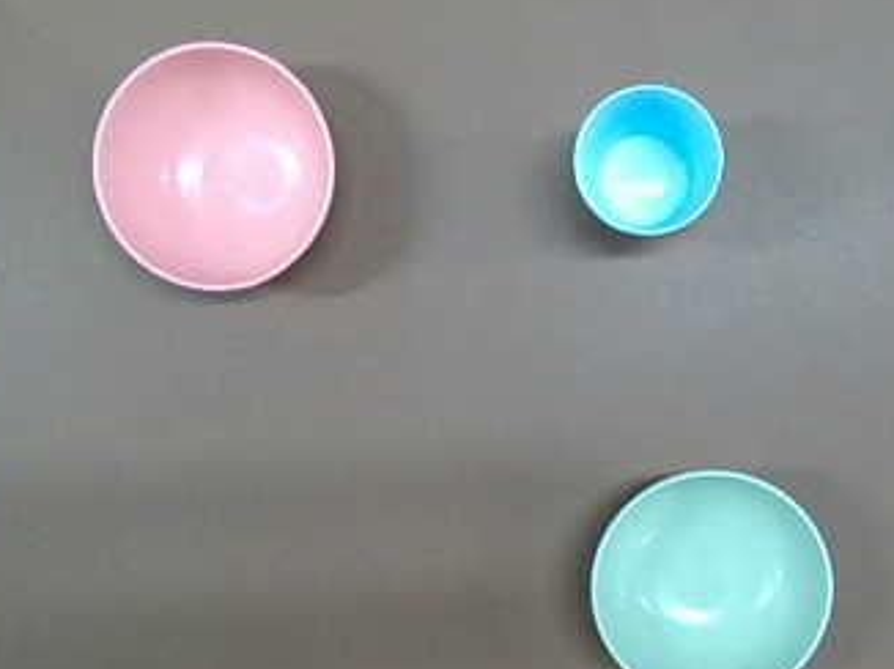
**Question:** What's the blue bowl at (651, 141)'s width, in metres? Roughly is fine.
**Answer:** About 0.08 metres.

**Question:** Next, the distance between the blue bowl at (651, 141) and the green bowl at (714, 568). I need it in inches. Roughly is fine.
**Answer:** About 10 inches.

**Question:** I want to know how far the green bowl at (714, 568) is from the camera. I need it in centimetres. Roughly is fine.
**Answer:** About 64 centimetres.

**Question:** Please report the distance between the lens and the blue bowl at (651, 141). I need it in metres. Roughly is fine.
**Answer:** About 0.61 metres.

